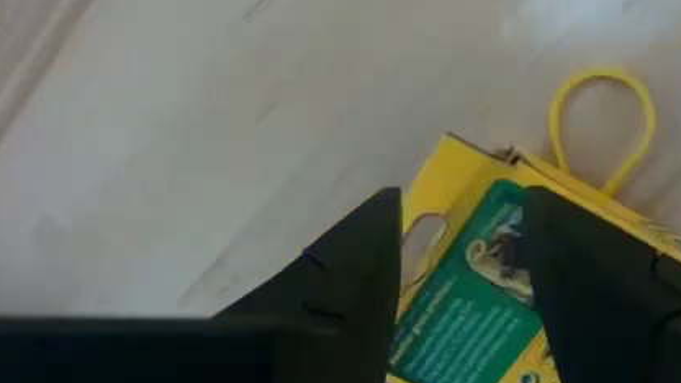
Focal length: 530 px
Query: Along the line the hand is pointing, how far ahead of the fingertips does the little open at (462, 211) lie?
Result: 0.7 cm.
